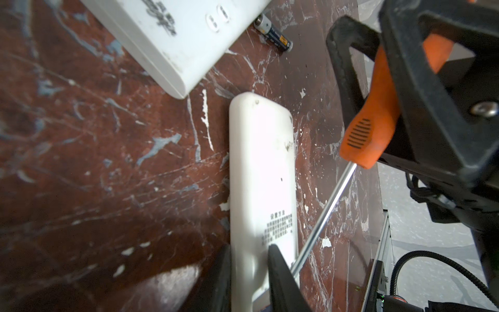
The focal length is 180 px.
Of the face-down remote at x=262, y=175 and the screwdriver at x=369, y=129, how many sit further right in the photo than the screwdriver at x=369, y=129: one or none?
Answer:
None
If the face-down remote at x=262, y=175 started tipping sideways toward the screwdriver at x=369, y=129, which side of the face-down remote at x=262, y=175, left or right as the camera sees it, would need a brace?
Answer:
Right
